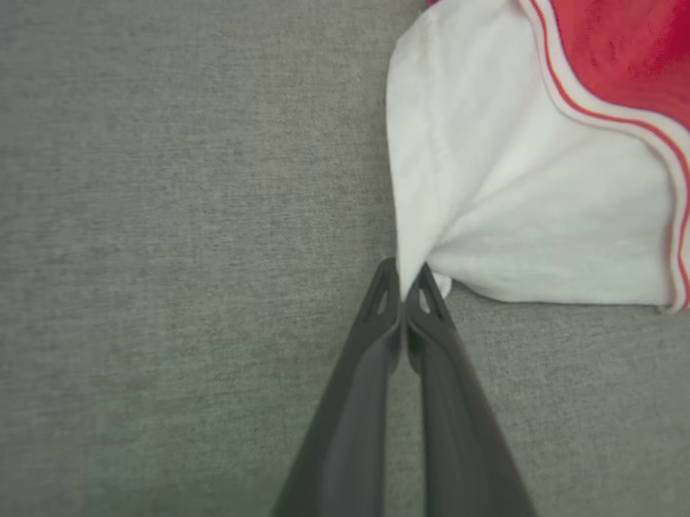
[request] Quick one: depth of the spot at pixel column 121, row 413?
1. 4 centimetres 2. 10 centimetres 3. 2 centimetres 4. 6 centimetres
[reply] 2
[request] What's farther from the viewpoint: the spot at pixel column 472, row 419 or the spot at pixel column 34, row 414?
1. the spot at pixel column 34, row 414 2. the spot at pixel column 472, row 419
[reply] 1
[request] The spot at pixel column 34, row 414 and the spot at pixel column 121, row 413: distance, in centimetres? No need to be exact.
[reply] 2 centimetres
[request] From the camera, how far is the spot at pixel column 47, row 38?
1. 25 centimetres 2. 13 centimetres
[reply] 2
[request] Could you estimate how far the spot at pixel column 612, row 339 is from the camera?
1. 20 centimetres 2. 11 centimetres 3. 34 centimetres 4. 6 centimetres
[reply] 2
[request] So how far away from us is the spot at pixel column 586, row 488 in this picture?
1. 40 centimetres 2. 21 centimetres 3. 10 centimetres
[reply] 3
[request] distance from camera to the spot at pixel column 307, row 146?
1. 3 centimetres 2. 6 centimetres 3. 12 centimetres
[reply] 3
